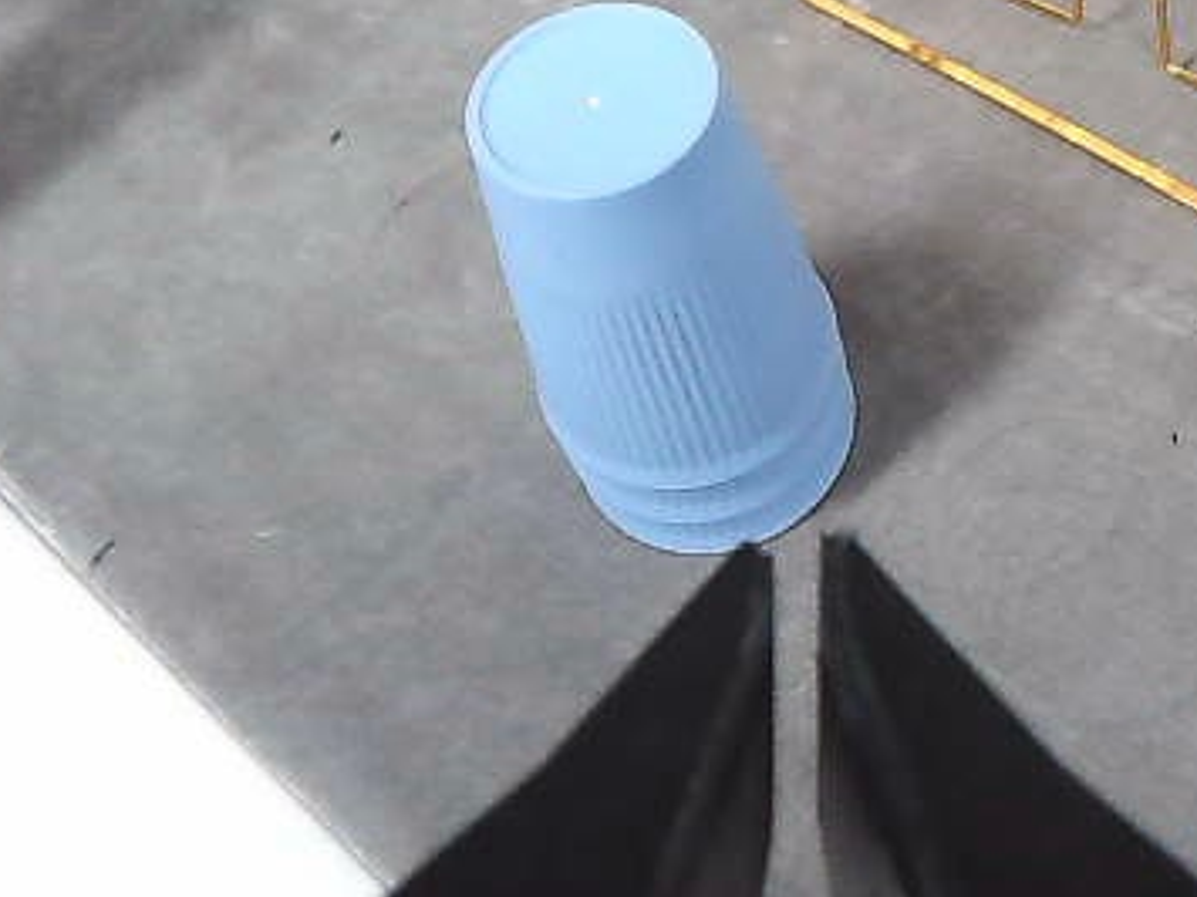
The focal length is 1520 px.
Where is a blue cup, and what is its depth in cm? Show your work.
Pixel: (676, 315)
Endpoints: (516, 317), (801, 237)
Span in the image = √((801 − 516)² + (317 − 237)²) = 296 px
Actual span ≈ 7.1 cm
Distance from the camera = focal length × actual span / span in the image = 1520 × 7.1 / 296 = 36.5 cm
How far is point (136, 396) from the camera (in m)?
0.482
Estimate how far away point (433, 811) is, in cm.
39.3
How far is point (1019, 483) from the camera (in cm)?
41.9
